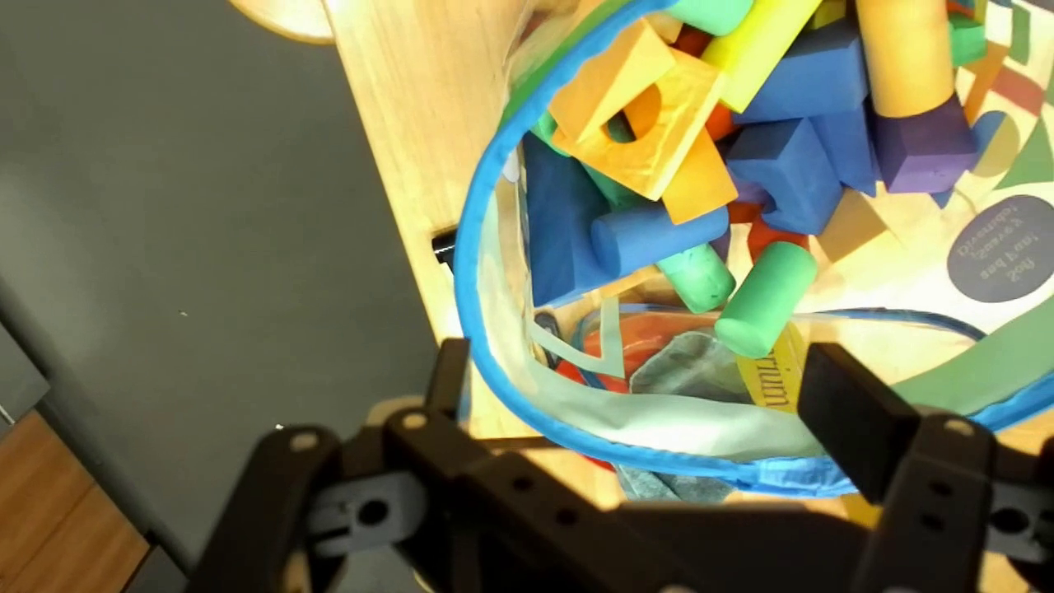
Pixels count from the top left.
> If a spotlight crossed the photo starting at the right edge, would it light the green cylinder @ (755, 315) before or after lighting the centre?
before
> Suppose a haze effect is added that grows stronger toward the top of the picture; which of the green block @ (964, 27) or the purple block @ (924, 142) looks hazier?
the green block
> If image x increased to the left instead, would the x of the green cylinder @ (755, 315) minus the x of the green block @ (964, 27) be positive or negative?
positive
> Which half of the photo could be discarded by mistake without losing the yellow cylinder @ (902, 23), right or left?
left
> In a horizontally mirrored copy of this shot, the yellow cylinder @ (902, 23) sits on which side of the blue cylinder @ (635, 233), right or left?
left
> Which way should a wrist camera swing, left or right, to re-center its view from the blue cylinder @ (635, 233) to the purple block @ (924, 142)?
right
